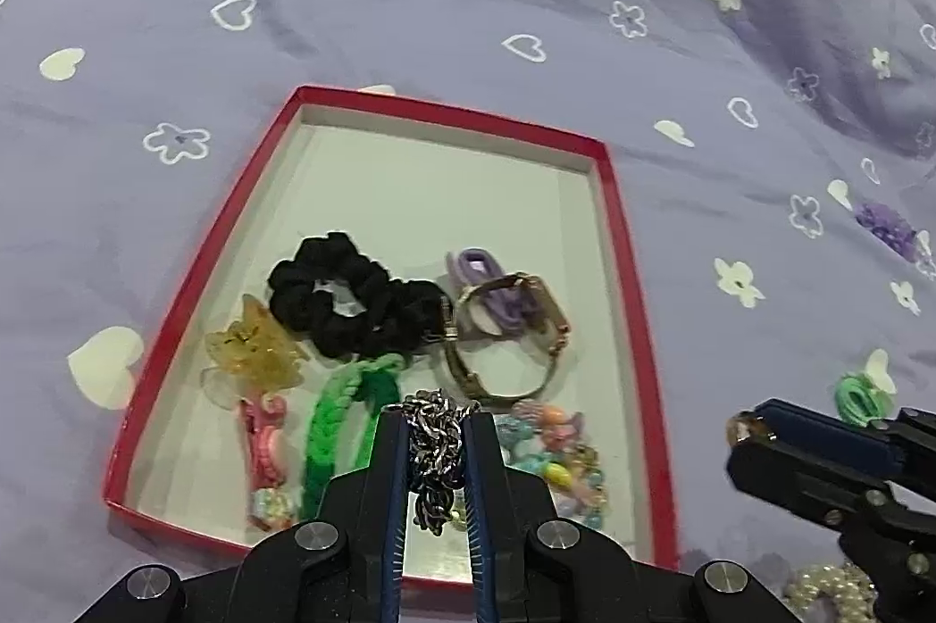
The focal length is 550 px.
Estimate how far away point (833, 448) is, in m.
0.142
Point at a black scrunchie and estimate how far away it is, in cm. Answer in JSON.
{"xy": [350, 307], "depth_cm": 26.3}
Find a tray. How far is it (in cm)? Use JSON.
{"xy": [635, 327], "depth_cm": 26.2}
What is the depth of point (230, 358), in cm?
21.4
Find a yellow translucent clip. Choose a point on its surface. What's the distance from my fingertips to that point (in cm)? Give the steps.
Where the fingertips would meet: pixel (432, 434), depth ~ 13.1 cm
Yellow translucent clip: pixel (253, 358), depth ~ 21.7 cm
Ahead = object depth - fingertip depth = 21.7 - 13.1 = 8.6 cm
Right of the fingertips ~ -7.4 cm
Down from the fingertips ~ -0.7 cm
Distance = sqrt(ahead**2 + right**2 + down**2) = sqrt(8.6**2 + (-7.4)**2 + (-0.7)**2) = 11.4 cm
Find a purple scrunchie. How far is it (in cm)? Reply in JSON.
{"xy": [885, 225], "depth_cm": 41.3}
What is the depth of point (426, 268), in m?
0.290
